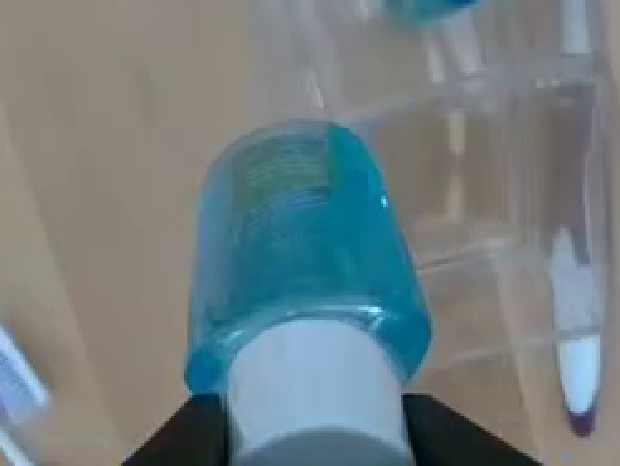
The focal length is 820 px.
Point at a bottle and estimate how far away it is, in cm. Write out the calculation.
Location: (311, 326)
Endpoints: (189, 333), (428, 346)
Size in the image = √((428 − 189)² + (346 − 333)²) = 239 px
True size ≈ 3.2 cm
Distance = focal length × true size / size in the image = 820 × 3.2 / 239 = 11.0 cm
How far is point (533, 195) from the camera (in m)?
0.252
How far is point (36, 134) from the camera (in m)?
0.270
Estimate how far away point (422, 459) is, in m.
0.090
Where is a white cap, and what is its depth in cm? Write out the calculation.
Location: (323, 462)
Endpoints: (232, 443), (403, 435)
Size in the image = √((403 − 232)² + (443 − 435)²) = 171 px
True size ≈ 1.9 cm
Distance = focal length × true size / size in the image = 820 × 1.9 / 171 = 9.1 cm
